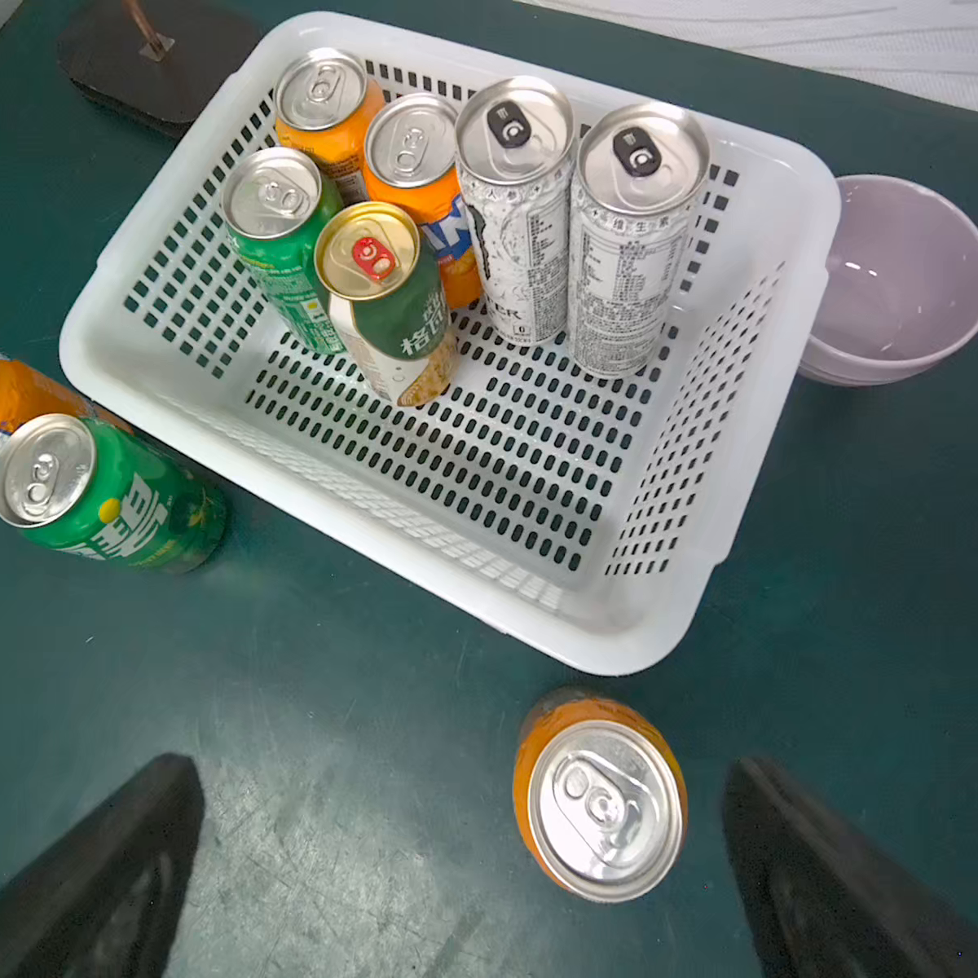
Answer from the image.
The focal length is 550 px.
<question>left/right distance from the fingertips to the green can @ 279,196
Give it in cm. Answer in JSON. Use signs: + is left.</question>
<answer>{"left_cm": 9.3}</answer>
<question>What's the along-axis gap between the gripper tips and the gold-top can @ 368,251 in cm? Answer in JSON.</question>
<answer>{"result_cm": 23.0}</answer>
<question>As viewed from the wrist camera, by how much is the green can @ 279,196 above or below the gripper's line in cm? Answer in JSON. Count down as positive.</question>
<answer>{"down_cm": -8.3}</answer>
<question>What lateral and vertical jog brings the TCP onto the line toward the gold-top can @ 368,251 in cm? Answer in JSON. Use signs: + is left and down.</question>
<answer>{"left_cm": 4.3, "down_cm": -6.0}</answer>
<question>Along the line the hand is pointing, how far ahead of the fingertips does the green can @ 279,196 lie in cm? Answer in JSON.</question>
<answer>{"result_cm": 25.9}</answer>
